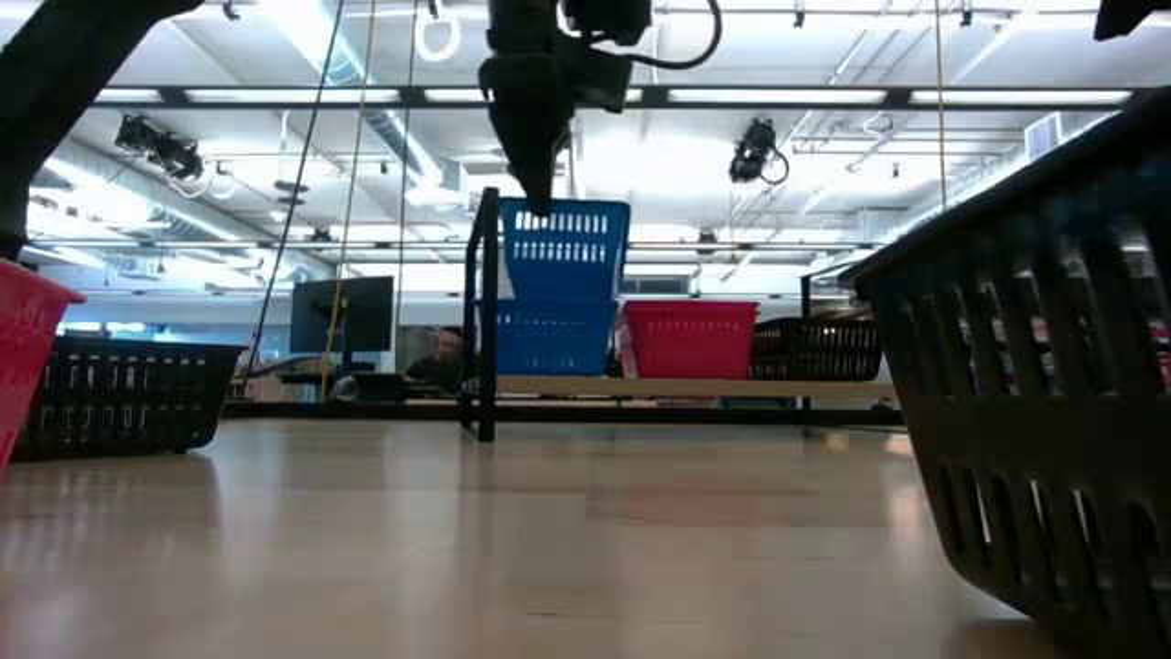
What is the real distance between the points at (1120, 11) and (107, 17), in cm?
59.3
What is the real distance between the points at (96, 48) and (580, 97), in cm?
34.4
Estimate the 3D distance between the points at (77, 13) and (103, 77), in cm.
4.2
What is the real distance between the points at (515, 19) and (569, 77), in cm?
6.0
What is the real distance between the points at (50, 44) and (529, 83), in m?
0.314
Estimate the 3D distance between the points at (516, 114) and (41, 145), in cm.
32.6
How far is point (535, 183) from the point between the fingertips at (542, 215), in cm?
2.7
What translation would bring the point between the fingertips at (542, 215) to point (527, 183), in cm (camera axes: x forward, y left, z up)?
-1.3, 1.1, 2.3
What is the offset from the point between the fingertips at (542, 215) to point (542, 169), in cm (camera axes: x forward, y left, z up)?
-1.6, -0.1, 3.4
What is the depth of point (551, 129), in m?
0.470
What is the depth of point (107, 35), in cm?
40.8
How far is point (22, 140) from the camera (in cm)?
39.3
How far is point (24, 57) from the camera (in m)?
0.387
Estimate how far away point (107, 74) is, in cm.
42.6
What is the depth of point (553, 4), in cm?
47.6
